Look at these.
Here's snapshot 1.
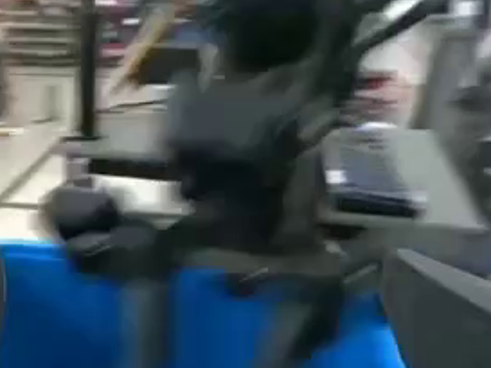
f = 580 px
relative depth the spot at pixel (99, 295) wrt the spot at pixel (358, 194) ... -0.473 m.
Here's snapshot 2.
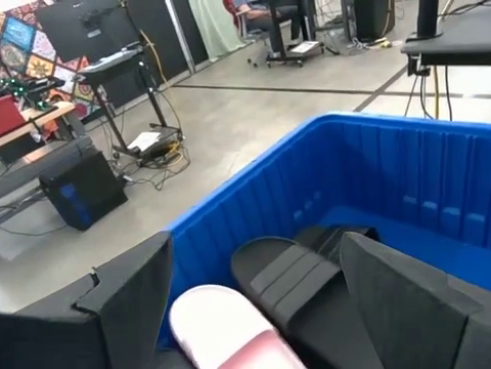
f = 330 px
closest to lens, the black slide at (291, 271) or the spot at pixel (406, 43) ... The black slide at (291, 271).
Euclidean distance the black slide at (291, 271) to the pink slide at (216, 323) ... 0.114 m.
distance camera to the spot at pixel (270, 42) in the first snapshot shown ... 0.271 m.
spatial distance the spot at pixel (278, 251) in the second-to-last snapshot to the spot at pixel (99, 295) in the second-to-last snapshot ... 0.406 m.
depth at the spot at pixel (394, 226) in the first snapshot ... 1.049 m.
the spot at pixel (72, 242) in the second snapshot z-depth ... 2.493 m.
